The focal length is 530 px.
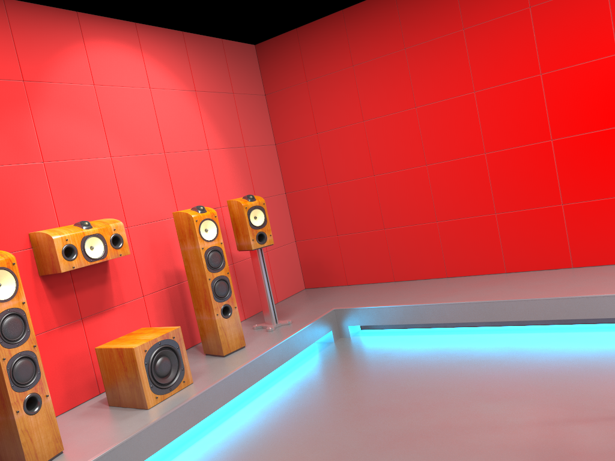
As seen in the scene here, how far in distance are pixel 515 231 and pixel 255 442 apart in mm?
2681

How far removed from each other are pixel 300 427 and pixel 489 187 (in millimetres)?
2526

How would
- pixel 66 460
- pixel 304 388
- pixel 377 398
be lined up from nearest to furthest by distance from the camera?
pixel 66 460
pixel 377 398
pixel 304 388

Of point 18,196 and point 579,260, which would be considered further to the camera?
point 579,260

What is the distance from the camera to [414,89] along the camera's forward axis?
4519mm

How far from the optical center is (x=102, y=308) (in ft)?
11.4

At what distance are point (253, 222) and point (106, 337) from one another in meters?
1.31

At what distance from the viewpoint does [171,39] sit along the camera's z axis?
4.32 metres

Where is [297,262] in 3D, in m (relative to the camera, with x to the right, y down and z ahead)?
(-0.10, 0.32, 5.42)

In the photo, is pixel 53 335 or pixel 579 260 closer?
pixel 53 335

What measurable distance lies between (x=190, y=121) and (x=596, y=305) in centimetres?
327

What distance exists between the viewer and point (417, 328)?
424 cm

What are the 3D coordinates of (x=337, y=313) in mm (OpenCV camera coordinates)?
(249, 678, 4371)

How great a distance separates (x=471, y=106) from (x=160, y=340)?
2982 millimetres

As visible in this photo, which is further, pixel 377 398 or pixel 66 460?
pixel 377 398

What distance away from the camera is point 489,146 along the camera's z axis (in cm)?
428

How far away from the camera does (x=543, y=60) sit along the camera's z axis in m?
3.97

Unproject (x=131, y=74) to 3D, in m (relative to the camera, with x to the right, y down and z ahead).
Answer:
(-1.30, -1.15, 3.93)

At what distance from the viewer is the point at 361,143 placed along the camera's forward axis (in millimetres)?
4864

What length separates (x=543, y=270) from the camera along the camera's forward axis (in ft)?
13.9

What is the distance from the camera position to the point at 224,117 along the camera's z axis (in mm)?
4756

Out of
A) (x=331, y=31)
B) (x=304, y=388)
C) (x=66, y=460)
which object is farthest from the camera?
(x=331, y=31)

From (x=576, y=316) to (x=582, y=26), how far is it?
206 centimetres
